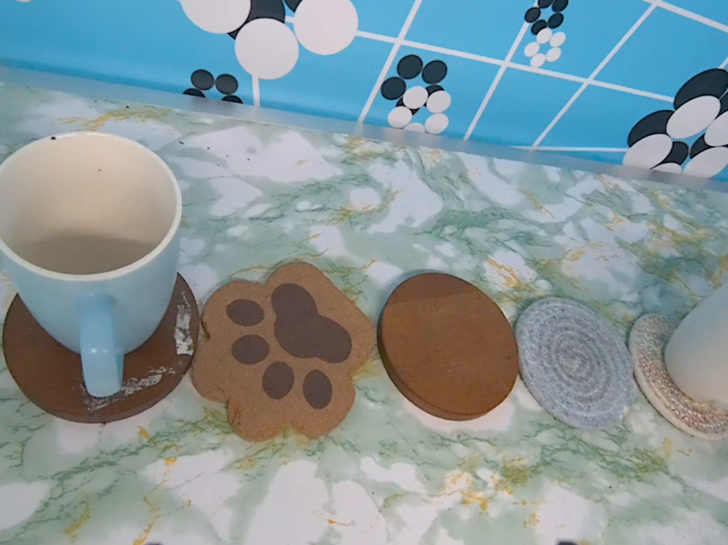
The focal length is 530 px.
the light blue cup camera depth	306 mm
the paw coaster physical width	123 mm
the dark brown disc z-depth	314 mm
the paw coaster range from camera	365 mm
